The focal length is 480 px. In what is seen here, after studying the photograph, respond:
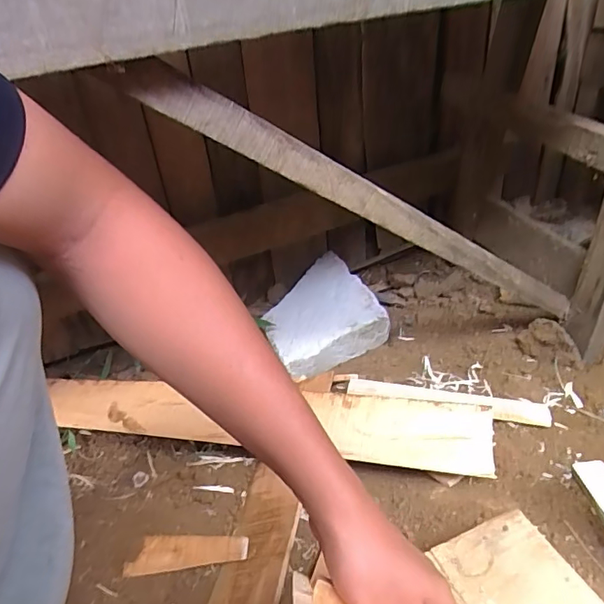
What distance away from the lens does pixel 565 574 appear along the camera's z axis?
0.371 meters

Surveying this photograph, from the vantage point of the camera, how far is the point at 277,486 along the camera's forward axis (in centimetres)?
61.4

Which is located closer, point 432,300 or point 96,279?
point 96,279

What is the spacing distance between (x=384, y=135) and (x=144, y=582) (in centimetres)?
91.2

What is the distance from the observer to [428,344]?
2.770 feet

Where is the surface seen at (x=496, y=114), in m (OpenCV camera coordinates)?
(0.308, -0.297, 0.778)

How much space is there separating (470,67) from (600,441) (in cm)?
60.6

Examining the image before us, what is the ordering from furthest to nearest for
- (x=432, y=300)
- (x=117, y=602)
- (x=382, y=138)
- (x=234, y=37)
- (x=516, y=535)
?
(x=382, y=138)
(x=432, y=300)
(x=117, y=602)
(x=516, y=535)
(x=234, y=37)

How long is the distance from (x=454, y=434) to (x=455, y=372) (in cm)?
21.2

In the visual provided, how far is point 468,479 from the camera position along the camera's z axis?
57.6cm

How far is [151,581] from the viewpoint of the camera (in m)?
0.555

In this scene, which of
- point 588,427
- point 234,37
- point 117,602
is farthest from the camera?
point 588,427

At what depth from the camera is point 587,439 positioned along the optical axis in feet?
2.074

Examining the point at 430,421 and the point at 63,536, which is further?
the point at 430,421

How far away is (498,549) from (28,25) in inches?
20.01

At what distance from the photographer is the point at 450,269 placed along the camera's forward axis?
1034 millimetres

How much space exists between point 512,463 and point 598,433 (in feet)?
0.441

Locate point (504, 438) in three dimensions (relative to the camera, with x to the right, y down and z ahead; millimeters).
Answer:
(273, 185, 648)

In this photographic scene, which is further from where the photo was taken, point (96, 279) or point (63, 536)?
point (63, 536)

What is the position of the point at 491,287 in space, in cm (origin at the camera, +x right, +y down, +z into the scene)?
(37.2, -2.7, 95.6)

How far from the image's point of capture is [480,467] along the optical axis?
21.23 inches

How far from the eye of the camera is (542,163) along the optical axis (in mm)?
988

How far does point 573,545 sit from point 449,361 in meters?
0.357
